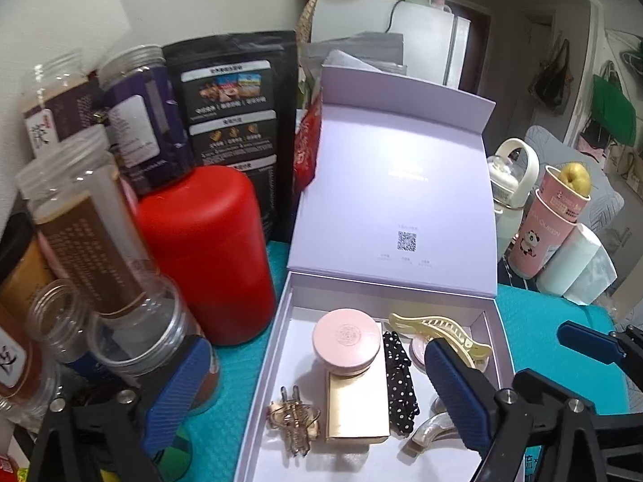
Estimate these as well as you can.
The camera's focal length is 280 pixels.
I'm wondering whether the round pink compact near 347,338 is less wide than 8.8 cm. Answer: yes
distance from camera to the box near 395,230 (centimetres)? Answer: roughly 26.8 cm
